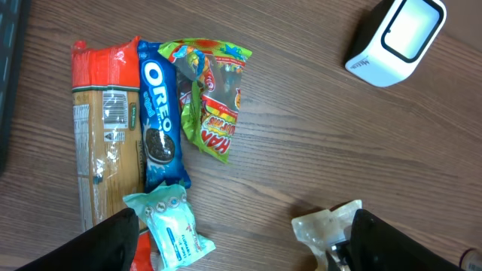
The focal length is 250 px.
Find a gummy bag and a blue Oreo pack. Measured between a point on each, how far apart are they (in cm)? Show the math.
Gummy bag: at (208, 60), depth ≈ 28.6 cm
Blue Oreo pack: at (158, 98), depth ≈ 30.3 cm
Gap across the image ≈ 7.7 cm
Depth gap = 30.3 − 28.6 = 1.7 cm
Straight-line distance = √(gap across the image² + depth gap²) = √(7.7² + 1.7²) = 7.9 cm
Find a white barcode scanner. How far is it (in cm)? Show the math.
Location: (397, 33)
Opposite edges: (367, 18), (423, 54)
Span in the image = √((423 − 367)² + (54 − 18)²) = 67 px
Actual span ≈ 10.1 cm
Depth = focal length × actual span ÷ span in the image = 250 × 10.1 ÷ 67 = 37.7 cm
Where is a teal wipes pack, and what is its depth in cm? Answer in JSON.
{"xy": [163, 209], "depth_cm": 29.2}
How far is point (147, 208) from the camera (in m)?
0.289
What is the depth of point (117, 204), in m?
0.283
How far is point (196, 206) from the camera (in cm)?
35.1
